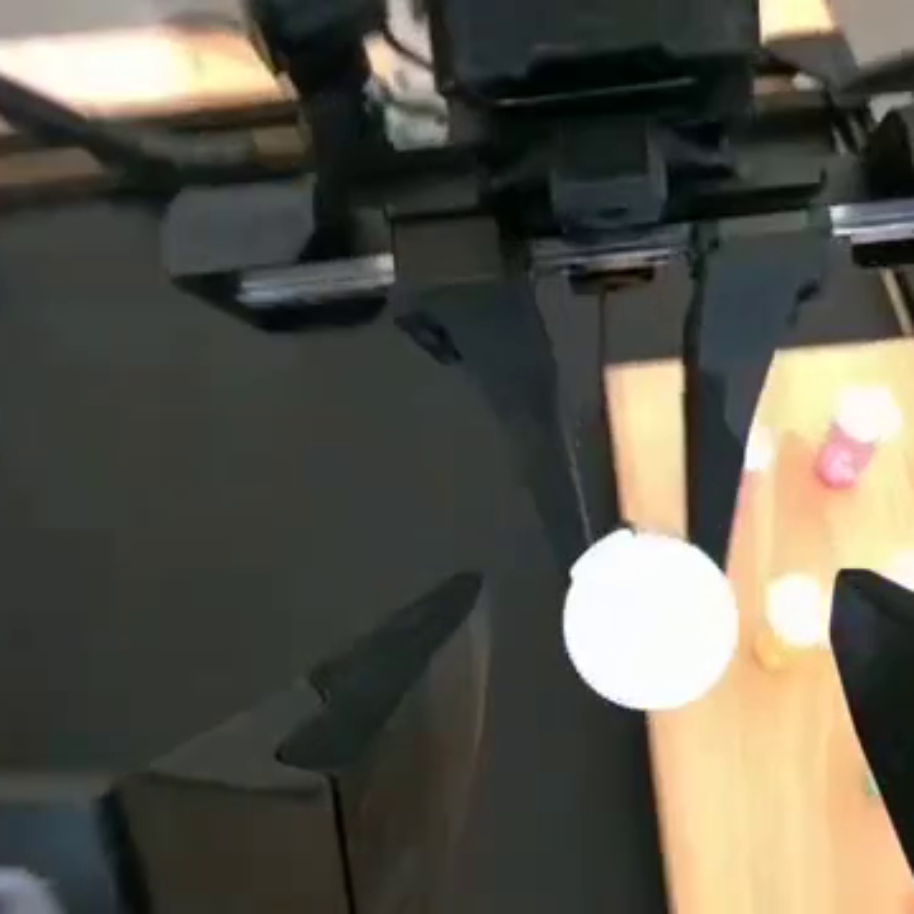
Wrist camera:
Does the white cap at (x=653, y=618) fit in 5 cm of space side to side? Yes or no?

yes

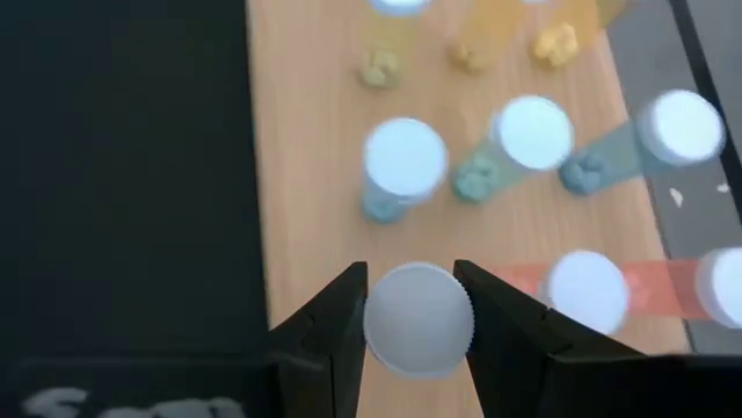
Does the pale teal bottle at (x=524, y=149) fit in 4.3 cm of space side to side? Yes or no?

yes

